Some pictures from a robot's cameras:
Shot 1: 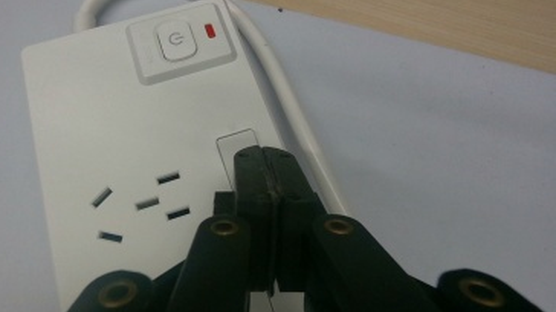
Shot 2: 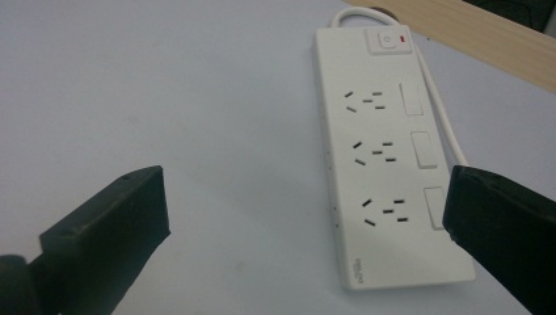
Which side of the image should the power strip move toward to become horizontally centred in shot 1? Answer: right
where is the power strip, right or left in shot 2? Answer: right
